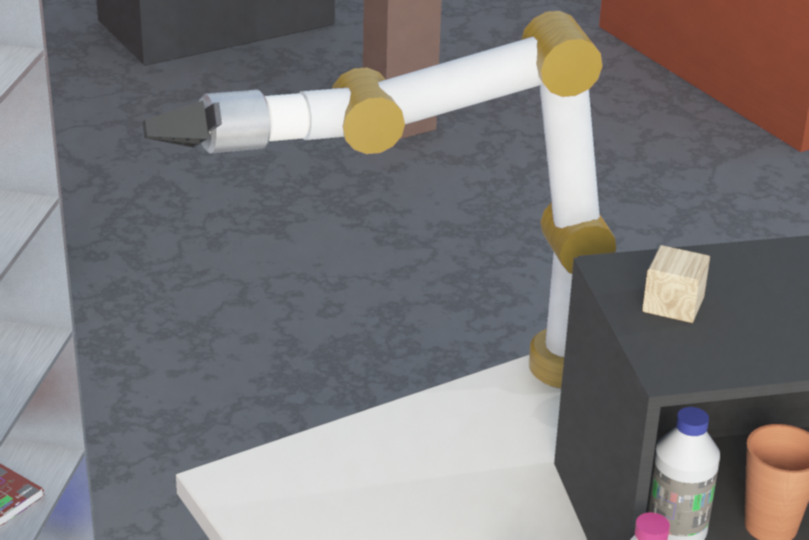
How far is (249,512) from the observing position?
169.0 cm

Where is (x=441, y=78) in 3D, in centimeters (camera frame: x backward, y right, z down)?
(-167.6, 3.8, -19.7)

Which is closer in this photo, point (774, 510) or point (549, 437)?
point (774, 510)

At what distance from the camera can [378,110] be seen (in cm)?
167.2

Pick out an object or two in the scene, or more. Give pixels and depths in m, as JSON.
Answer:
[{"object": "bottle", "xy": [685, 476], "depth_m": 1.595}, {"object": "cup", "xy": [774, 487], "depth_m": 1.606}]

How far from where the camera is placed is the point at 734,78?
3925 mm

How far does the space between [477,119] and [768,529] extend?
2.341 metres

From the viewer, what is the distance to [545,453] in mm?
1783

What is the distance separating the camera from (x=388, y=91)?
1.683 meters

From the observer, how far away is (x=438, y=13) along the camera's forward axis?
367.4cm

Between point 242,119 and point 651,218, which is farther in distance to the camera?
point 651,218

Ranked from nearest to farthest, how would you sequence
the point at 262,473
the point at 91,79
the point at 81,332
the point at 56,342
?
the point at 262,473 < the point at 56,342 < the point at 81,332 < the point at 91,79

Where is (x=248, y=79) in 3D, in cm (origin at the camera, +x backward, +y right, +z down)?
(-403.8, -38.7, -47.0)

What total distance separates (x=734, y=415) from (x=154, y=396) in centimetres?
142.0

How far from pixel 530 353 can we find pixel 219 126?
0.506 m

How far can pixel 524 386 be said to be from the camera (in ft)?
6.183

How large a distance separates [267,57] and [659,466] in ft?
8.875

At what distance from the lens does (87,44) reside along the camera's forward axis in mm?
4186
